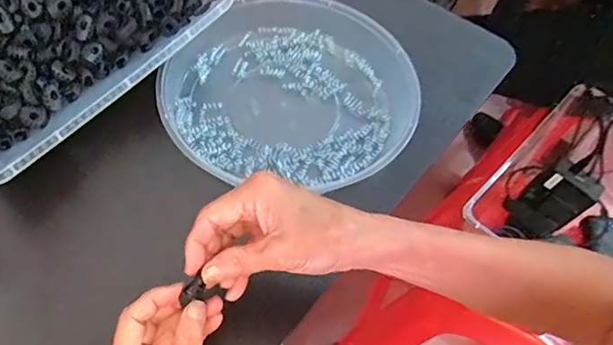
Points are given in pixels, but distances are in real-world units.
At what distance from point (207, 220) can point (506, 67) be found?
38.5cm

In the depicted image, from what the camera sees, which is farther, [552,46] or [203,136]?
[552,46]

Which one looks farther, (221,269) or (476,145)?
(476,145)

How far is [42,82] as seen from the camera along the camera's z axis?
411mm

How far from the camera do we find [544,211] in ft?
2.601

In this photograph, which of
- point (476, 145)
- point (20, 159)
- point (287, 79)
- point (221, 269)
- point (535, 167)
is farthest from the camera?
point (476, 145)

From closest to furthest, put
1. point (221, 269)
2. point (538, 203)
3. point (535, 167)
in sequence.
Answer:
1. point (221, 269)
2. point (538, 203)
3. point (535, 167)

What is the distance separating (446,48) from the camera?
581 mm

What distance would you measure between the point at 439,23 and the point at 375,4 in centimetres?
7.3

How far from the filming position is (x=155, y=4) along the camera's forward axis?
44.1cm

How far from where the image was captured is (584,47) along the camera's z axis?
917 millimetres

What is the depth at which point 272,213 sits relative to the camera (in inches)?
12.43

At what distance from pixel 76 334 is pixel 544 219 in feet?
2.155

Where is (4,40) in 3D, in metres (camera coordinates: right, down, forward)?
(-0.255, -0.112, 0.397)

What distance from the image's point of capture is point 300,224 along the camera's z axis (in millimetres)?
312

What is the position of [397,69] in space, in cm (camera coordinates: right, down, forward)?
(8.4, -9.9, 52.6)

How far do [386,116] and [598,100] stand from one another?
1.383 ft

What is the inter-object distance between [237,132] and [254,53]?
10.4cm

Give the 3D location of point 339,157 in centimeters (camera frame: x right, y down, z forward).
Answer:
(2.7, -1.2, 47.7)

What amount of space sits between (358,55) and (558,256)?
27.2cm

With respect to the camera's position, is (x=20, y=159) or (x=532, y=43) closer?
(x=20, y=159)

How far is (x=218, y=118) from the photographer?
0.482m

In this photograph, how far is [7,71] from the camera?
388 mm
